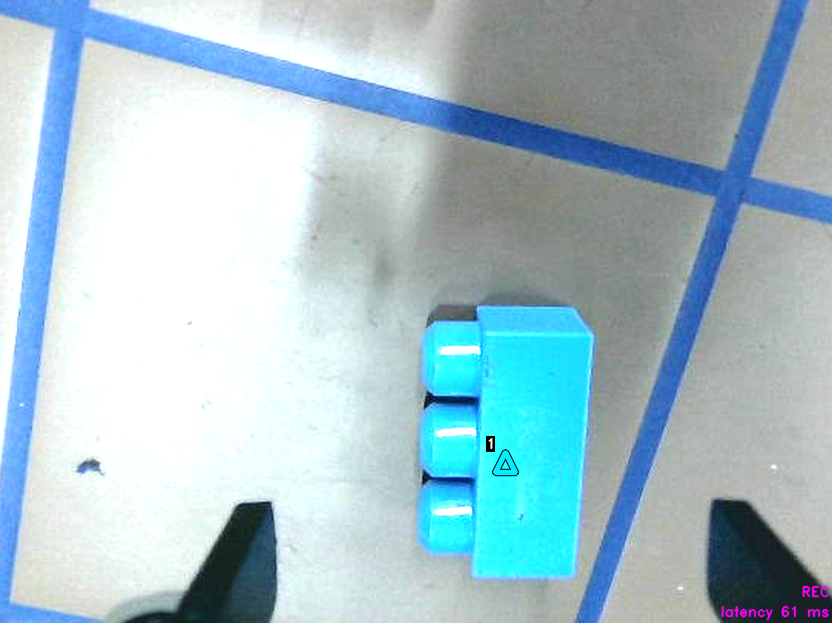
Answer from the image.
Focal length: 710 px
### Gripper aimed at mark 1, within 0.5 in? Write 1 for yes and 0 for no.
0

